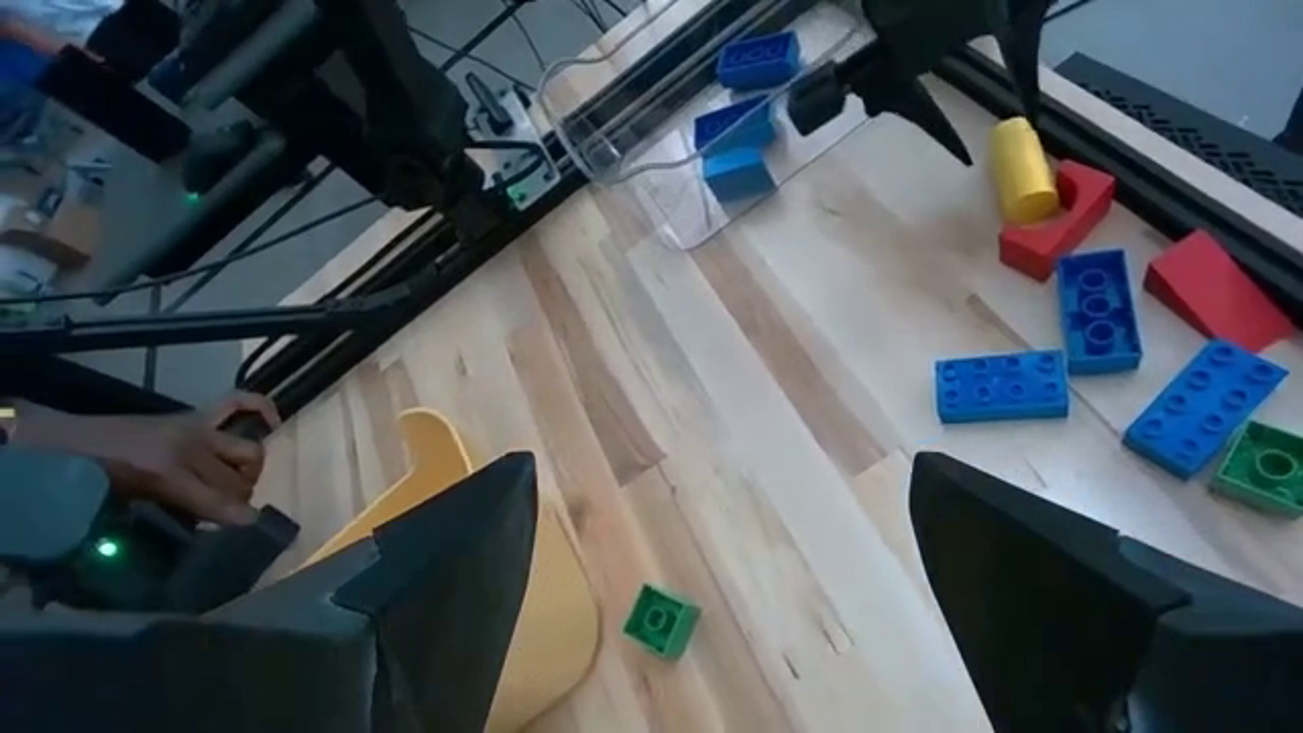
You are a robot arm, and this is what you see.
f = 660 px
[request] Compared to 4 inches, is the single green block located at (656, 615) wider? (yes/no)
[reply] no
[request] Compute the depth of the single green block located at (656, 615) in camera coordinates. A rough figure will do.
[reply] 15 inches from the camera.
